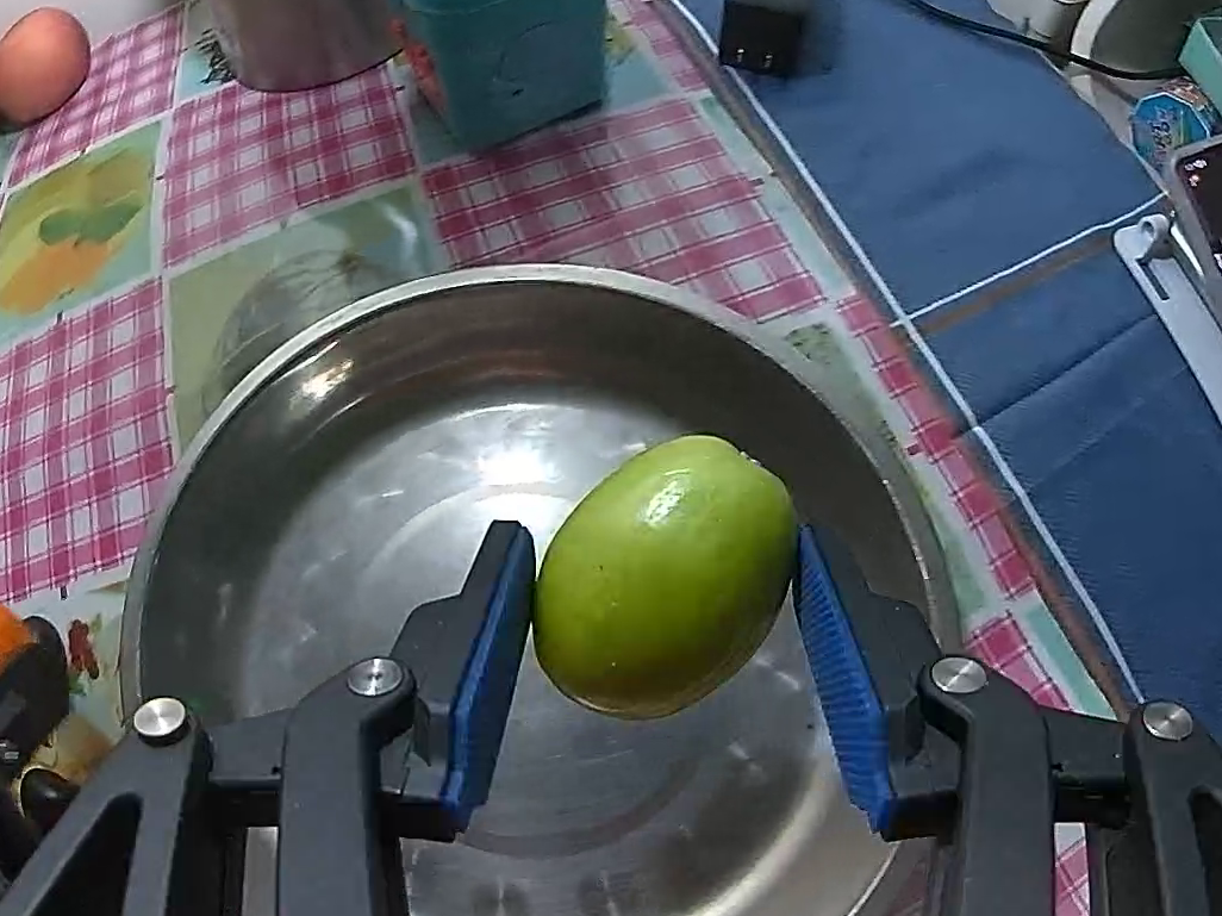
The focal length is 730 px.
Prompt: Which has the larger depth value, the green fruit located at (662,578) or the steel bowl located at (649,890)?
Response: The steel bowl

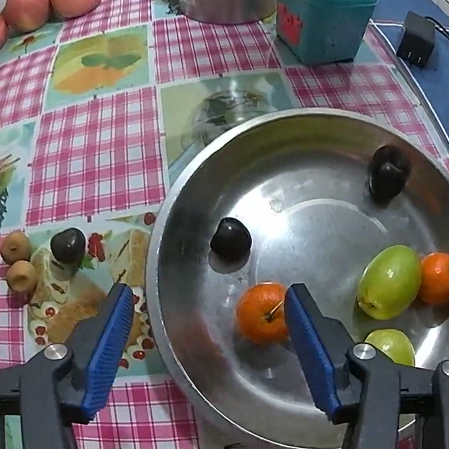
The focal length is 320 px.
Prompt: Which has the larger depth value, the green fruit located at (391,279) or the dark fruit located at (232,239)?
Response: The dark fruit

